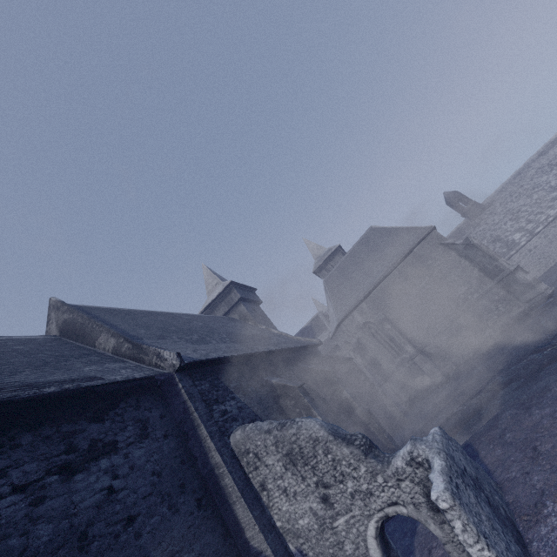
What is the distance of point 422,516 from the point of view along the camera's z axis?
207 inches

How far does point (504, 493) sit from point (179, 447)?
7495 millimetres

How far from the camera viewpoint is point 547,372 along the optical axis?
29.8 feet

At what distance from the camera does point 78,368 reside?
7.24 m

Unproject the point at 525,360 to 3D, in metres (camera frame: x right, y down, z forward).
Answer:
(10.01, 3.34, 11.30)

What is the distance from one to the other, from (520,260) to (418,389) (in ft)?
57.0

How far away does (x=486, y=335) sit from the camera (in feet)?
58.3

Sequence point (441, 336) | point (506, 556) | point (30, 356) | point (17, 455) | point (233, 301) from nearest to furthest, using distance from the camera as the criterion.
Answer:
1. point (506, 556)
2. point (17, 455)
3. point (30, 356)
4. point (441, 336)
5. point (233, 301)

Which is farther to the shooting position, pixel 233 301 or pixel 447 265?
pixel 233 301

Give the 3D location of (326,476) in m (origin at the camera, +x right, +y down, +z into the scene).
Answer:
(1.08, 4.42, 6.22)

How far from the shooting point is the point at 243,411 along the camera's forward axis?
895 cm

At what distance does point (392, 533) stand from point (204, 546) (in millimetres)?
5421

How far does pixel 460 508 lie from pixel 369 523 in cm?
253

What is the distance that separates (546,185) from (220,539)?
39.2m

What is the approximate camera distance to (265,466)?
696cm

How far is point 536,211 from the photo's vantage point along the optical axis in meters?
27.4

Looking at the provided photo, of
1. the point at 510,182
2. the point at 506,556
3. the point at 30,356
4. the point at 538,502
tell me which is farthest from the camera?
the point at 510,182

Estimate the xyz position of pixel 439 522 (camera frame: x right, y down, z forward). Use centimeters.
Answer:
(296, 450, 513)

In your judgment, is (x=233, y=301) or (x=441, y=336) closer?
(x=441, y=336)

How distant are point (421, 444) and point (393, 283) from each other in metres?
16.6

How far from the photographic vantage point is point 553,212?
84.8ft

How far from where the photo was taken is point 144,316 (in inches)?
549

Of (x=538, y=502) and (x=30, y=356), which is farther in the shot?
(x=30, y=356)
